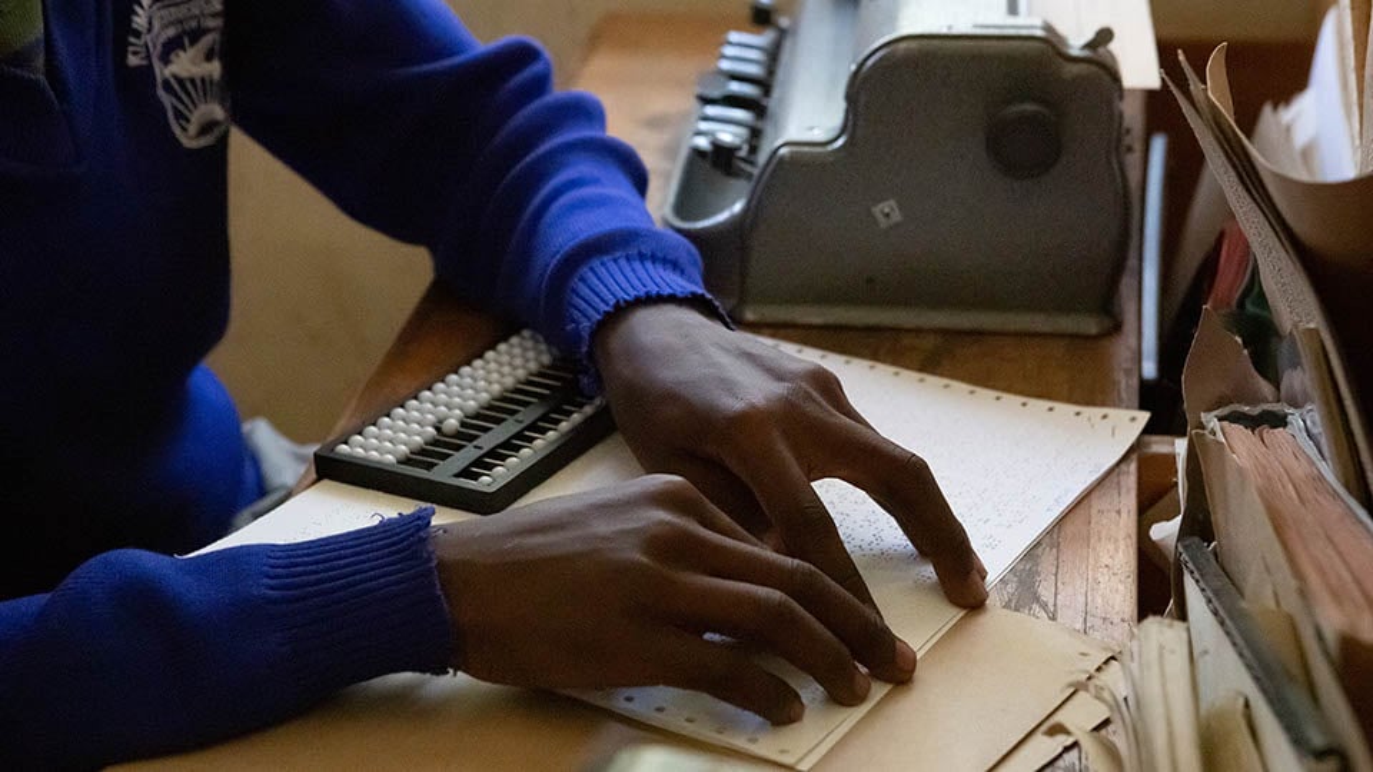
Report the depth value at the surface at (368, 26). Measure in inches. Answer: It's 46.8 inches away.
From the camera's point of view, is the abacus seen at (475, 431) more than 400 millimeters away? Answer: yes
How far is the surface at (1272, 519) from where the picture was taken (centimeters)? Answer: It's roughly 73.7 centimeters from the lens.
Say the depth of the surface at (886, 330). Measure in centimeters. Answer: Roughly 118.4 centimeters from the viewpoint.
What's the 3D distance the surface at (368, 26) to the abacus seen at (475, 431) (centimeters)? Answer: approx 25.7 centimeters
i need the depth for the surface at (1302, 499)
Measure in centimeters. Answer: Close to 74.7 centimeters.
